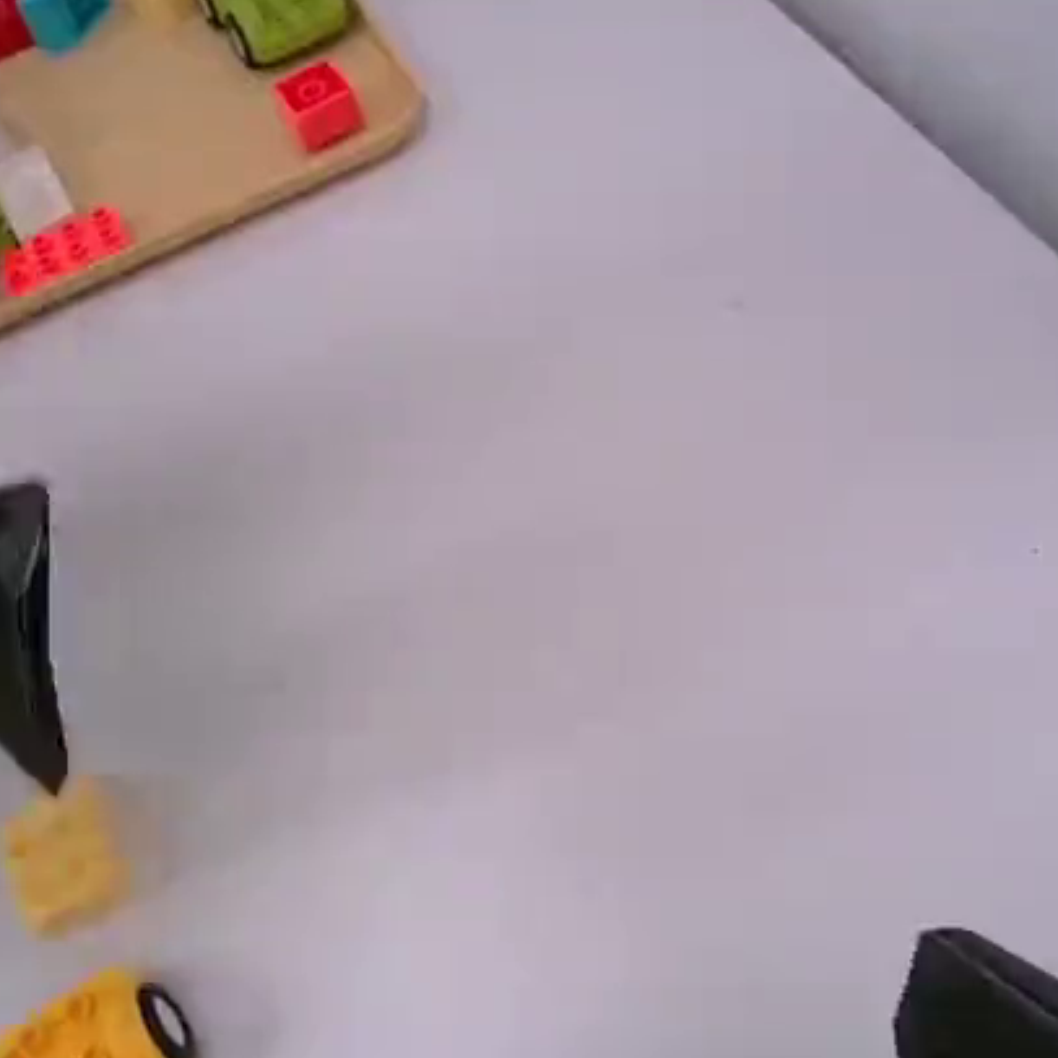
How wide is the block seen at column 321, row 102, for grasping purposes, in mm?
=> Around 34 mm.
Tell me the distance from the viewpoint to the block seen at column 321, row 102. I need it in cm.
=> Around 47.8 cm.
